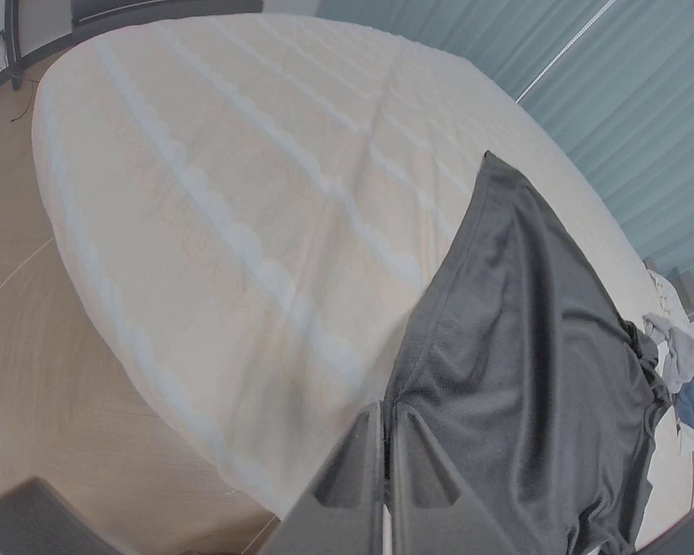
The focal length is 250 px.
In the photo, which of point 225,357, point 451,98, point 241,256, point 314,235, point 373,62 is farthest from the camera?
point 451,98

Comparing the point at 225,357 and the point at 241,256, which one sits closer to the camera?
the point at 225,357

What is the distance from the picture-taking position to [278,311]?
126 millimetres

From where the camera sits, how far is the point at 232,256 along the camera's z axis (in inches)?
5.11

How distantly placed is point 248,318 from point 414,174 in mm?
187

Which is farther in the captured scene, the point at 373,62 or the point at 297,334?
the point at 373,62

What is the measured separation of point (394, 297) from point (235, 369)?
9.7 centimetres

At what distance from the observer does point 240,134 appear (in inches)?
6.58

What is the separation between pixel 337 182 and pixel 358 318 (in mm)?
99

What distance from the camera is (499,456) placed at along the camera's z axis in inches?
4.94

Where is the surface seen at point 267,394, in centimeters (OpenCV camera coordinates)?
(-3.8, 5.3, 10.9)

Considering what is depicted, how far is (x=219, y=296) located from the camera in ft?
0.391

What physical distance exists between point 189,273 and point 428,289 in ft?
0.460

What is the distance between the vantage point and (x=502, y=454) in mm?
127

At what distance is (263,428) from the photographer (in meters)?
0.103

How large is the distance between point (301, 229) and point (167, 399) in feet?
0.370

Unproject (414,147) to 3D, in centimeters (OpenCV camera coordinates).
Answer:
(6.7, -13.7, 24.1)

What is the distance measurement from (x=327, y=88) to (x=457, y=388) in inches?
12.13

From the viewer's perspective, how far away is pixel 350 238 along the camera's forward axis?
0.161m

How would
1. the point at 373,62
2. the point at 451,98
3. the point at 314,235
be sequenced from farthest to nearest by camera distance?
1. the point at 451,98
2. the point at 373,62
3. the point at 314,235

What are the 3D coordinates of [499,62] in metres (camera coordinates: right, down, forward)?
(0.790, -1.203, 0.966)

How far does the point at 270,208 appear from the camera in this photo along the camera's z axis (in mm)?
150

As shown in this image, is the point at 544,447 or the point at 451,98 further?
the point at 451,98
